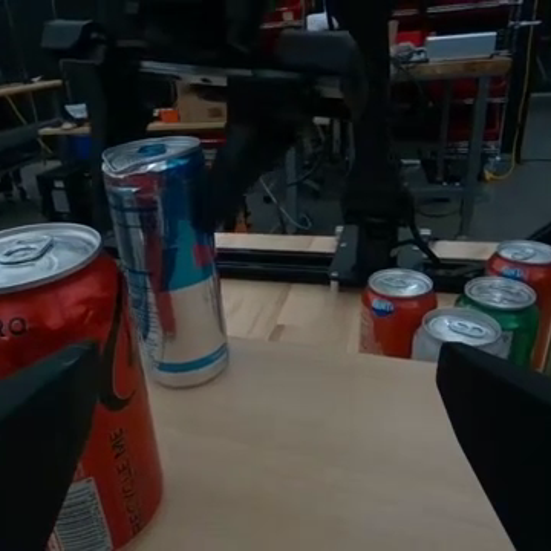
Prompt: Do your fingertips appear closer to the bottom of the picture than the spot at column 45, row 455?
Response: No.

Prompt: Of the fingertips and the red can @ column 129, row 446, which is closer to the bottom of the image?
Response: The red can @ column 129, row 446 is closer to the bottom edge than the fingertips.

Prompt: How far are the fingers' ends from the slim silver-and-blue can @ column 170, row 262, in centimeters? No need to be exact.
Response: About 15 centimetres straight-line.

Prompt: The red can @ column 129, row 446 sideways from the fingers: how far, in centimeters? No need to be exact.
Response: 5 centimetres left, approximately.

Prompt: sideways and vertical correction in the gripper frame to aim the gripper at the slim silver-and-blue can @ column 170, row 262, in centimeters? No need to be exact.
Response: It's 4 centimetres left and 2 centimetres down.

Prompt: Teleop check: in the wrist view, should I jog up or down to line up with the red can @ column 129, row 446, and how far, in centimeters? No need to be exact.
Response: Target offset 7 centimetres down.

